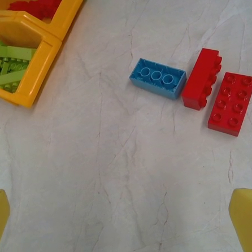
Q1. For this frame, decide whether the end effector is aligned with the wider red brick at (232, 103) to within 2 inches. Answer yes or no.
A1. no

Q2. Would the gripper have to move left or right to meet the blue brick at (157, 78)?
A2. right

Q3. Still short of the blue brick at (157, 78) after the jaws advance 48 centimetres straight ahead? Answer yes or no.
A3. no

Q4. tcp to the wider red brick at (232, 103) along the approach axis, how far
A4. about 14.7 centimetres

